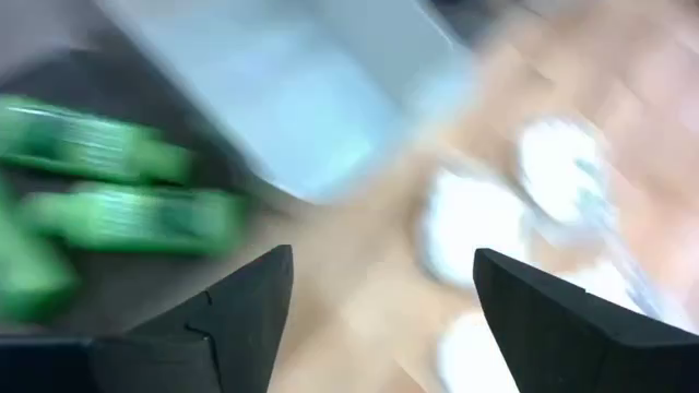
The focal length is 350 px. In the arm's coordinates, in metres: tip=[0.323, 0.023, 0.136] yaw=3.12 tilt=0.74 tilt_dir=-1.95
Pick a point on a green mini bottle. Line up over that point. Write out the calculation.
Green mini bottle: at (57, 140)
Spot straight below the gripper: (307, 293)
Gap right in the picture: about -0.143 m
Gap up in the picture: about 0.072 m
Picture right, in the arm's axes = (cos(yaw), sin(yaw)) = (cos(3.12), sin(3.12)) = (-1.000, 0.022)
Picture up, in the arm's axes = (-sin(yaw), cos(yaw)) = (-0.022, -1.000)
Move = gap right * picture right + gap up * picture up = -0.143 * (-1.000, 0.022) + 0.072 * (-0.022, -1.000) = (0.141, -0.075) m
New position = tip + move = (0.323, 0.023) + (0.141, -0.075) = (0.464, -0.052) m
Distance to move = sqrt(0.141^2 + (-0.075)^2) = 0.160 m
Lined up to begin with (within 0.02 m)? 0.160 >= 0.02, so no
